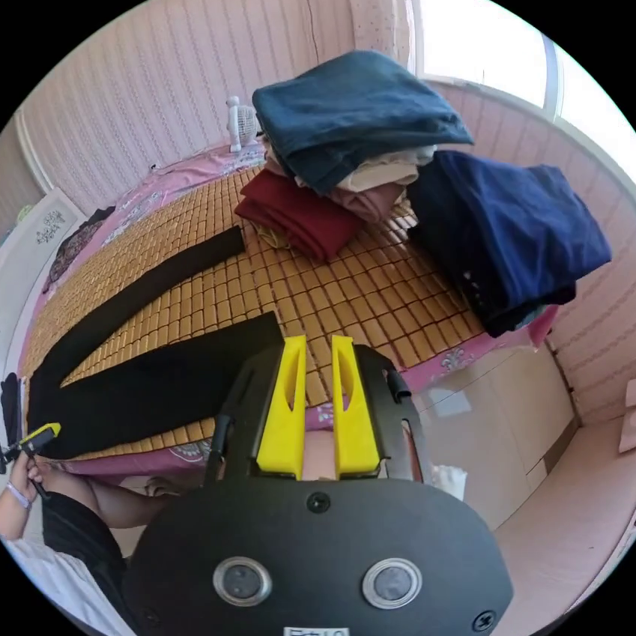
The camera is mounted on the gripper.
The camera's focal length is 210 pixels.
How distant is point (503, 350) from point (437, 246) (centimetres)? approximately 98.2 centimetres
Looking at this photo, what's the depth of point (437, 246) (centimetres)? approximately 28.9 centimetres
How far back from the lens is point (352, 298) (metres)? approximately 0.334 metres
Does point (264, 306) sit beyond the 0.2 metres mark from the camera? yes
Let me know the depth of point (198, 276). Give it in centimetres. approximately 40.5 centimetres
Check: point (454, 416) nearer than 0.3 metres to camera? no
